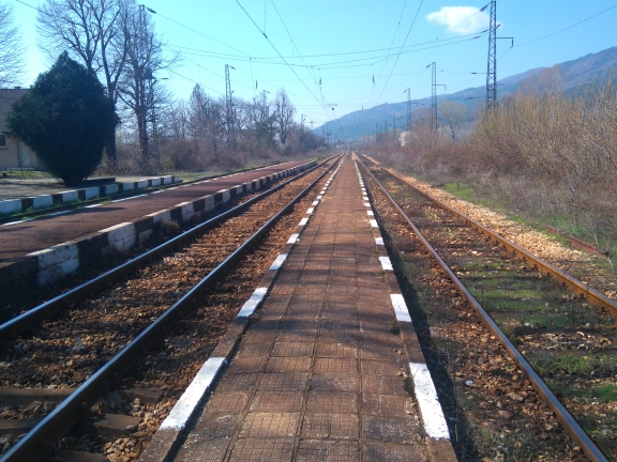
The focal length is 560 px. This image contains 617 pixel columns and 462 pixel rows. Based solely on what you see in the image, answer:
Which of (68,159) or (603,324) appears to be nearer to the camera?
(603,324)

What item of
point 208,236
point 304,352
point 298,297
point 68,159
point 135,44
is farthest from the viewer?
point 135,44

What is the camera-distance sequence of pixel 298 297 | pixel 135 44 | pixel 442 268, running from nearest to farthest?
pixel 298 297 → pixel 442 268 → pixel 135 44

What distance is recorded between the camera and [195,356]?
17.0 ft

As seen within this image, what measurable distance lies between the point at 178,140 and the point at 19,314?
132ft

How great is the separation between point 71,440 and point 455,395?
9.03 ft

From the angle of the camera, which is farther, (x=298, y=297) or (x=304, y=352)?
(x=298, y=297)

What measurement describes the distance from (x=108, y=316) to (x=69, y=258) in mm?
2692

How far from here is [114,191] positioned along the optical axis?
23.3 meters

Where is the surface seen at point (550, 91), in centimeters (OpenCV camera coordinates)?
(863, -500, 1949)

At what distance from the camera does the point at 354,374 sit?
4482mm

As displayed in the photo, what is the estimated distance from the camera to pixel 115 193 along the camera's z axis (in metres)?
23.2

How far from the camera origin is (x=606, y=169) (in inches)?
550

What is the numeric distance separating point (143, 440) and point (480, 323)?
3.80 metres

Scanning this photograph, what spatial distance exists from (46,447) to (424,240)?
8.51m

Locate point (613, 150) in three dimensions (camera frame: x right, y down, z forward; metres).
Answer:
(7.65, -2.03, 13.60)

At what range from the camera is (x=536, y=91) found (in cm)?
2253

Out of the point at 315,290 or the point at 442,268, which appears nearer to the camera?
the point at 315,290

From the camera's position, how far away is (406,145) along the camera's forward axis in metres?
58.5

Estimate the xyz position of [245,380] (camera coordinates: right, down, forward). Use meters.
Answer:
(-0.48, 1.16, 4.39)

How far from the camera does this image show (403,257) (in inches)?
389

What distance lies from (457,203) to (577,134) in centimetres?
498

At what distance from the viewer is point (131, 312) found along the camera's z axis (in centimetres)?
659
